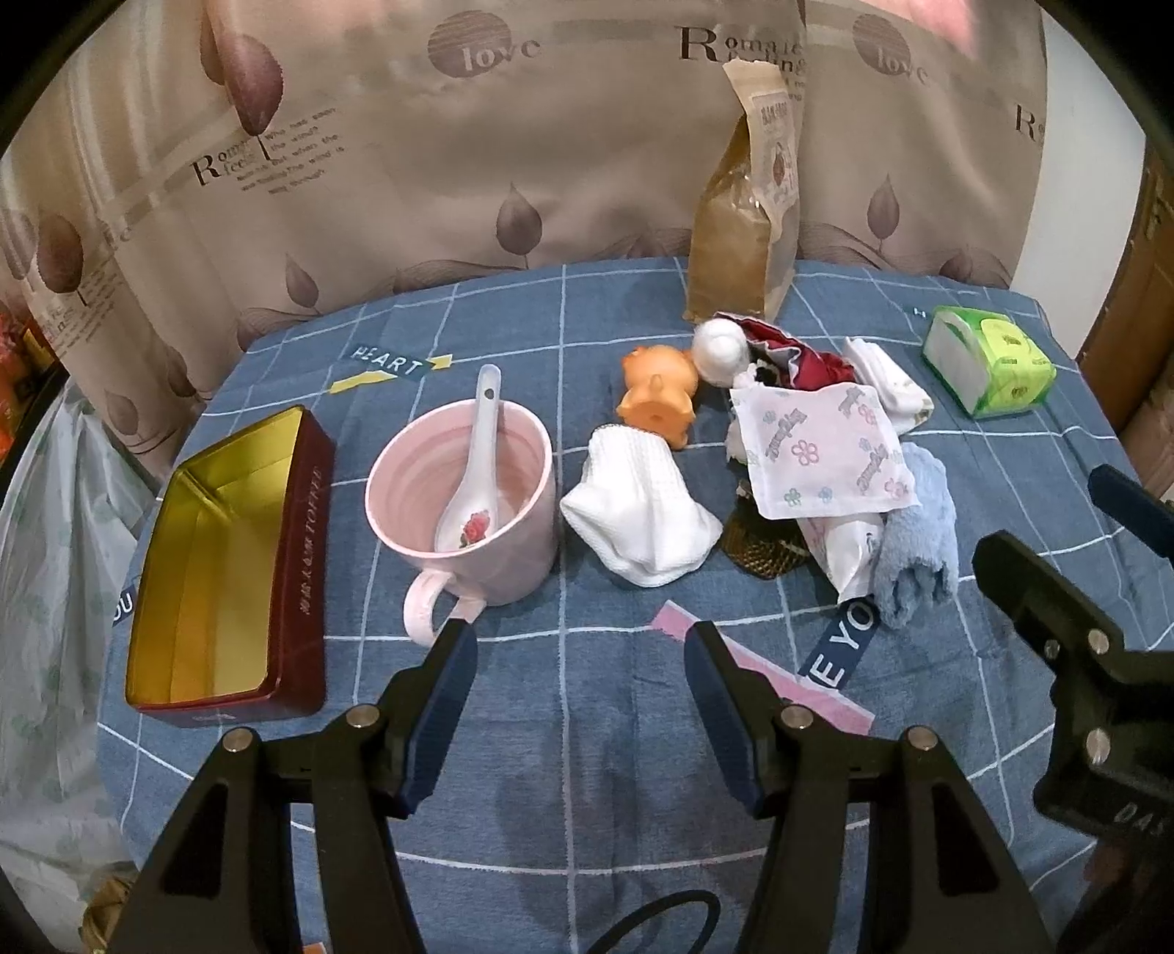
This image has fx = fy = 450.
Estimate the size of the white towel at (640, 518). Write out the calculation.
True size ≈ 8.9 cm
Opposite edges: (589, 441), (679, 576)
Size in pixels = √((679 - 589)² + (576 - 441)²) = 162 px
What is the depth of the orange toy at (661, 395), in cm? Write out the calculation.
True size ≈ 4.1 cm
Opposite edges: (627, 392), (691, 399)
Size in pixels = √((691 - 627)² + (399 - 392)²) = 64 px
Distance = focal length · true size / size in pixels = 450 · 4.1 / 64 = 28.8 cm
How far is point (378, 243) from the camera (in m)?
0.418
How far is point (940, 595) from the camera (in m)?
0.173
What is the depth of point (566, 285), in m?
0.435
